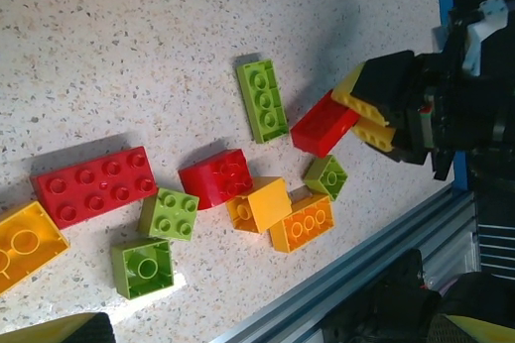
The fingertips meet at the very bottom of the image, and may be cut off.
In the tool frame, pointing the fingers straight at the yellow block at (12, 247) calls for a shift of 13.1 cm to the left and 4.0 cm down.
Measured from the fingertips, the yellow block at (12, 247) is 16.4 cm away.
